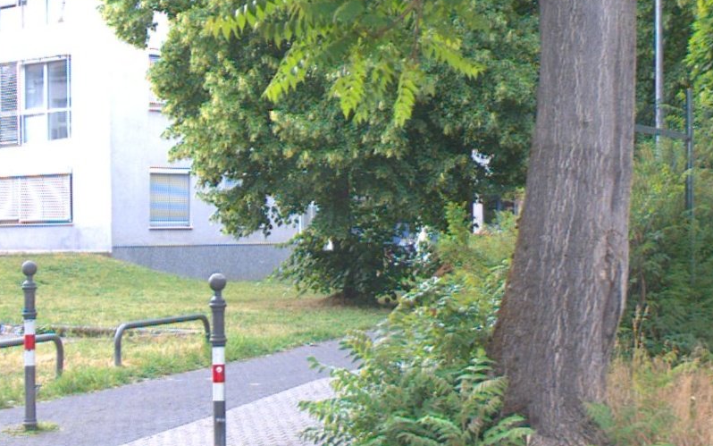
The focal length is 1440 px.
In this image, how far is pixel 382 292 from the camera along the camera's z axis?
24.5 m

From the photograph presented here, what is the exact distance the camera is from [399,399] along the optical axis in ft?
22.6

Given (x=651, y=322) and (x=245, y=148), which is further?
(x=245, y=148)

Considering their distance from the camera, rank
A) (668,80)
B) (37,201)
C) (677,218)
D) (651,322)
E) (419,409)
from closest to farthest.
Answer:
(419,409) < (651,322) < (677,218) < (668,80) < (37,201)

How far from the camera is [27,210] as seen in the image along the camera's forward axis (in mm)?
40193

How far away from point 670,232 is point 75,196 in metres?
31.2

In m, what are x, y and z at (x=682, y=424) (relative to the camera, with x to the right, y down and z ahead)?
(1.54, 0.91, 6.86)

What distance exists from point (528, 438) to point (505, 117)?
16.3 meters

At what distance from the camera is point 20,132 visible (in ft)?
133

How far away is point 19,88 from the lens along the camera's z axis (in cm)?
4030

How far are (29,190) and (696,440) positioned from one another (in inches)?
1374

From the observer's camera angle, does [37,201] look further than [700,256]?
Yes

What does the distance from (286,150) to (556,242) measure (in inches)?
598

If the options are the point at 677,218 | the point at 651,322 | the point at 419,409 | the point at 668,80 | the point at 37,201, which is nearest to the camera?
the point at 419,409

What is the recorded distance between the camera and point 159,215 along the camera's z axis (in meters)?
39.2

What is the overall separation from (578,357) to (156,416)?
14.5ft

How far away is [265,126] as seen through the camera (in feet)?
73.7

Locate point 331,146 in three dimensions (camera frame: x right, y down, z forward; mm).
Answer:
(-376, -1117, 22036)

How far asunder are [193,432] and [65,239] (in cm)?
3048

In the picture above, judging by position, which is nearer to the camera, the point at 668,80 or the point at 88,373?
the point at 88,373

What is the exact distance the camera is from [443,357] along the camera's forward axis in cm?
729

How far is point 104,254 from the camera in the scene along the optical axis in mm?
37803

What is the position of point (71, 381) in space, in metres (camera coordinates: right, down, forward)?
(-2.35, 1.24, 11.88)
